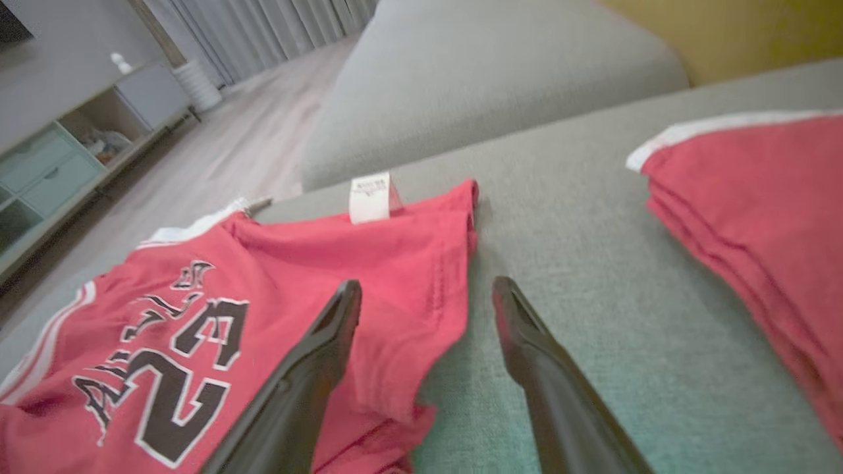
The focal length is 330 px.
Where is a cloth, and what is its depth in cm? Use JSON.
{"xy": [745, 178], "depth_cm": 12.3}
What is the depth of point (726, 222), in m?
0.12
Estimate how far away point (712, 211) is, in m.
0.12
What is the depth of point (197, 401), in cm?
17.4
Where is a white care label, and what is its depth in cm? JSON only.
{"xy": [373, 198], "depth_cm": 19.6}
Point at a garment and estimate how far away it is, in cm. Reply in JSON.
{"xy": [130, 389], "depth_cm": 17.2}
